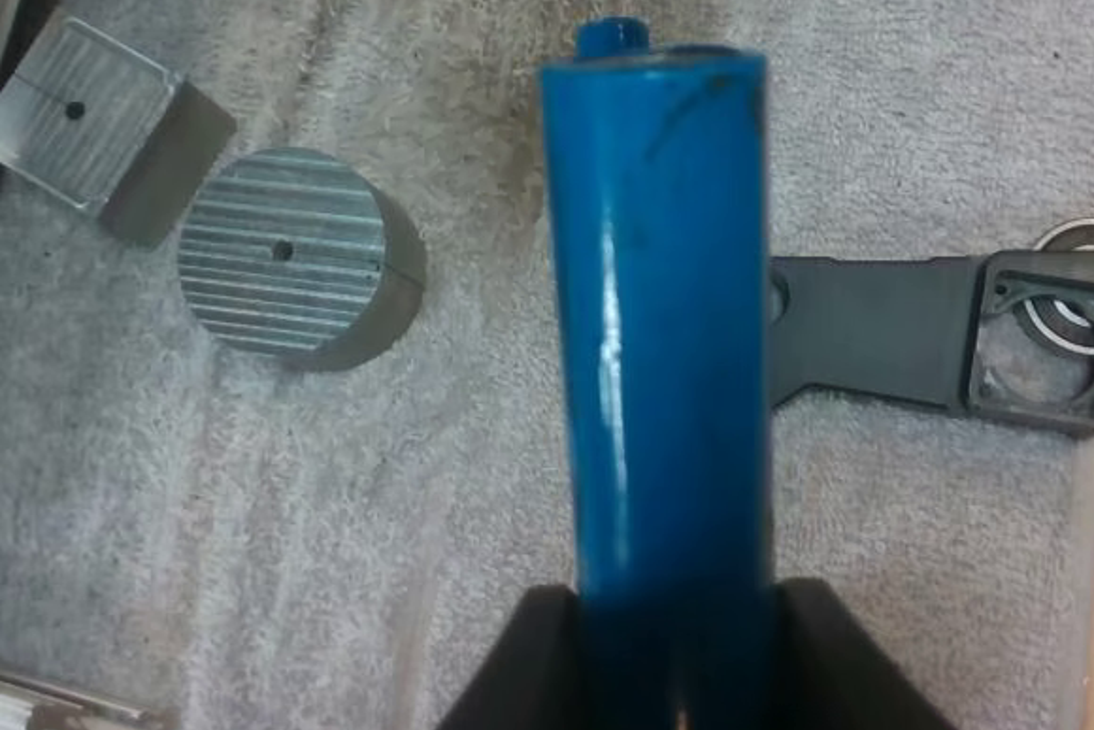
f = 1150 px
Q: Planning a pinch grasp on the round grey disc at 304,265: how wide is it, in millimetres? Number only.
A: 56
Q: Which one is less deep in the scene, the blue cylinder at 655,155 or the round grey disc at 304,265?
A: blue cylinder
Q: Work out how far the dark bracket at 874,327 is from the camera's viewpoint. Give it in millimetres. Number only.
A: 258
